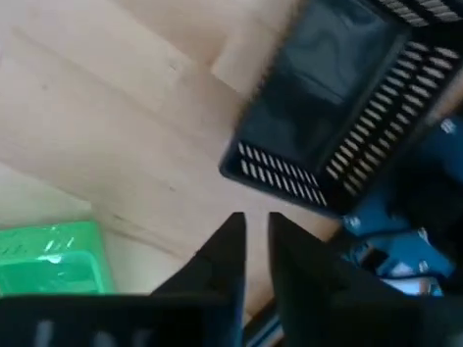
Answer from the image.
> Calculate the end-effector-frame translation, excluding approach, that aligns the gripper with the green basket near (16, 273).
Left by 196 mm and down by 126 mm
> Aligning with the black basket near (373, 54). Lateral correction? Vertical correction?
Right by 96 mm and up by 53 mm
> How deep is the black basket near (373, 54) relative to the fingertips, in the gripper's pointing direction?
Approx. 153 mm
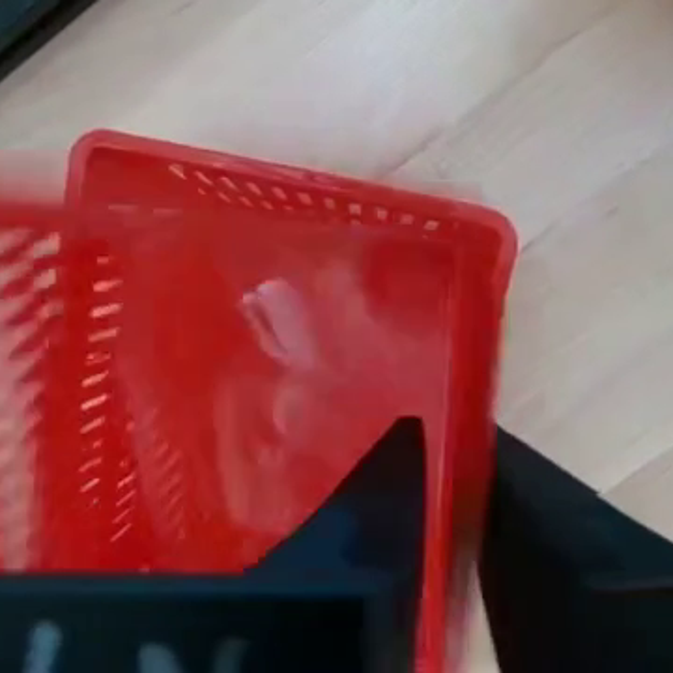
> How deep is the red basket near (174, 337) relative to the fingertips, in the gripper's pointing direction?
Approx. 81 mm
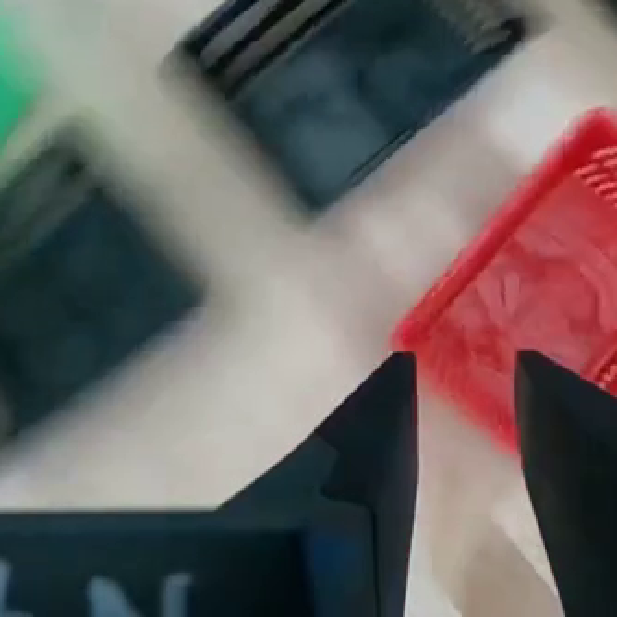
> How deep is the red basket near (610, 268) relative to the fingertips, in the gripper's pointing direction?
Approx. 216 mm
